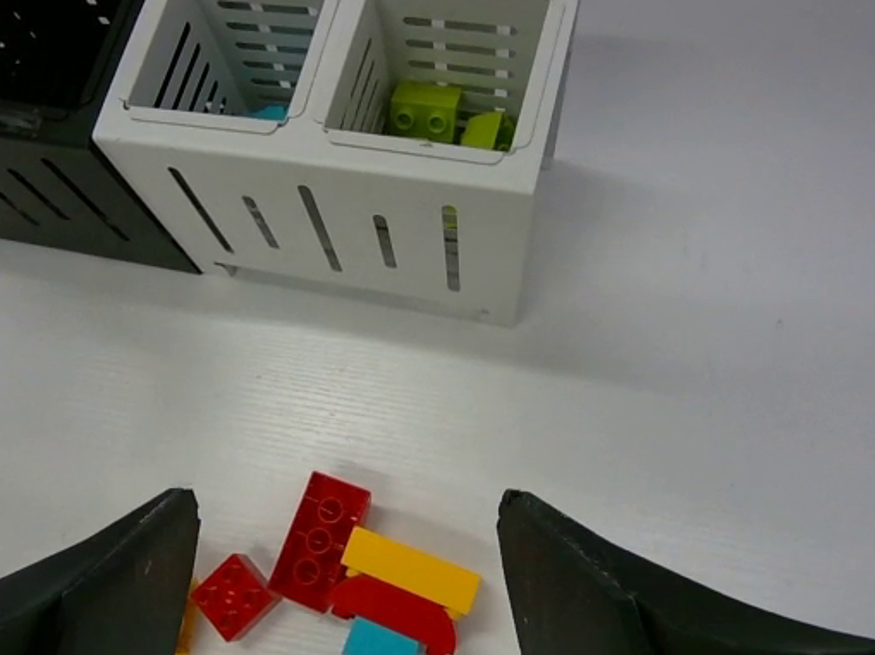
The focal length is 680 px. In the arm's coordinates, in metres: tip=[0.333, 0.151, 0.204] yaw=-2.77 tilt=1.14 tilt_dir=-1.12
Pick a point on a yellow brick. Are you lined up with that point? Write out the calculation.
Yellow brick: pixel (411, 573)
Going straight down, the gripper lands at: (416, 556)
Gap right in the image: about -0.002 m
Gap up in the image: about -0.008 m
Image right, in the arm's axes = (cos(yaw), sin(yaw)) = (cos(-2.77), sin(-2.77)) = (-0.932, -0.363)
Image up, in the arm's axes = (-sin(yaw), cos(yaw)) = (0.363, -0.932)
Move = gap right * image right + gap up * image up = -0.002 * (-0.932, -0.363) + (-0.008) * (0.363, -0.932) = (-0.001, 0.008) m
Target = tip + move = (0.333, 0.151) + (-0.001, 0.008) = (0.332, 0.159) m
Distance to move = sqrt((-0.001)^2 + 0.008^2) = 0.008 m
Lined up (within 0.02 m)? 0.008 < 0.02, so yes
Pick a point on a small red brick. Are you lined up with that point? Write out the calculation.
Small red brick: pixel (232, 599)
Going straight down, the gripper lands at: (416, 556)
Gap right in the image: about -0.092 m
Gap up in the image: about -0.020 m
Image right, in the arm's axes = (cos(yaw), sin(yaw)) = (cos(-2.77), sin(-2.77)) = (-0.932, -0.363)
Image up, in the arm's axes = (-sin(yaw), cos(yaw)) = (0.363, -0.932)
Move = gap right * image right + gap up * image up = -0.092 * (-0.932, -0.363) + (-0.020) * (0.363, -0.932) = (0.078, 0.052) m
Target = tip + move = (0.333, 0.151) + (0.078, 0.052) = (0.411, 0.203) m
Distance to move = sqrt(0.078^2 + 0.052^2) = 0.094 m
Lined up (within 0.02 m)? 0.094 >= 0.02, so no
